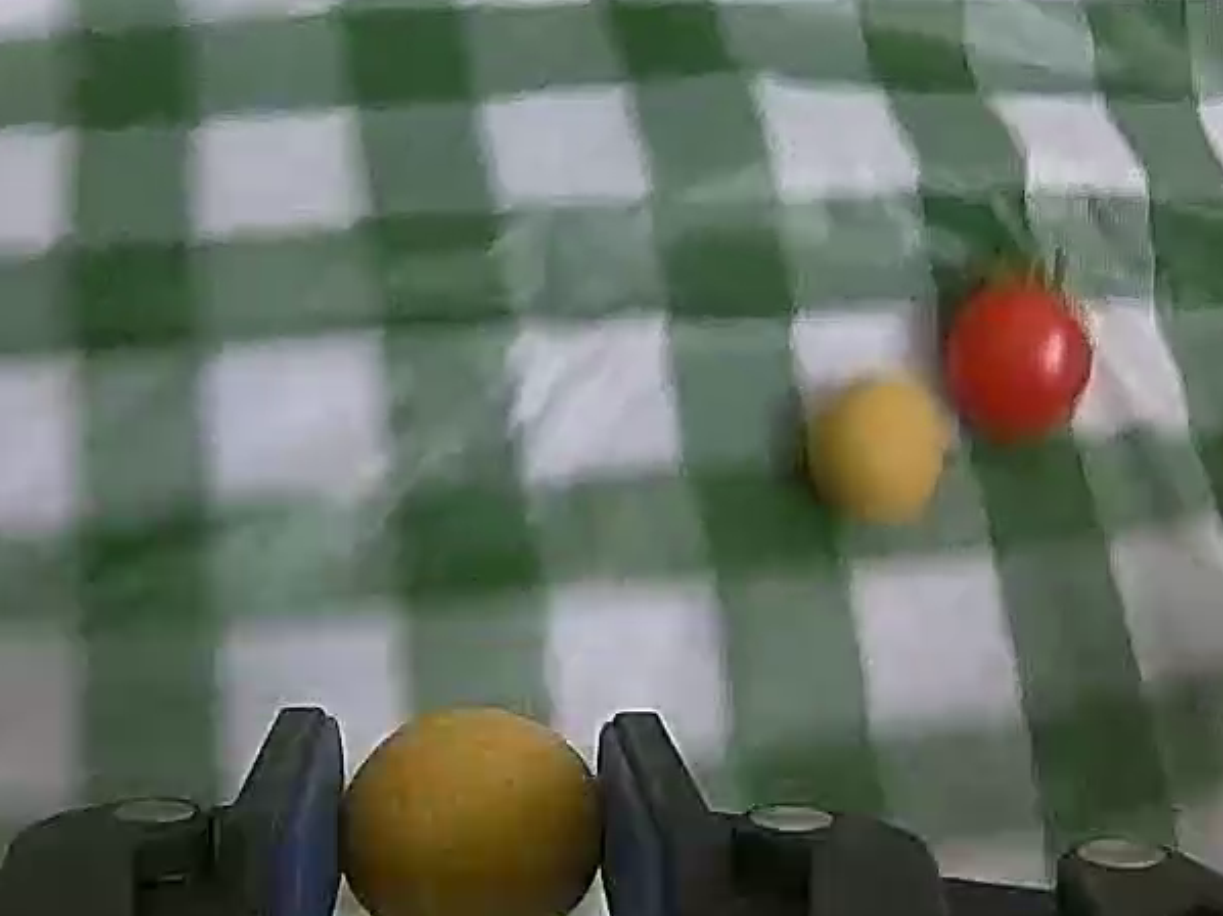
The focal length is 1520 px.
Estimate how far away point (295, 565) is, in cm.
28.6
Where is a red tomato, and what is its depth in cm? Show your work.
Location: (1015, 354)
Edge pixels: (1016, 270), (1016, 442)
Size in the image = 442 − 270 = 172 px
Physical size ≈ 3.6 cm
Distance = focal length × physical size / size in the image = 1520 × 3.6 / 172 = 31.8 cm
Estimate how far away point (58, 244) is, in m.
0.304
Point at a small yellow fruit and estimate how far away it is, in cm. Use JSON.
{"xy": [469, 829], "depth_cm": 12.3}
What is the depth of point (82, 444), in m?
0.290
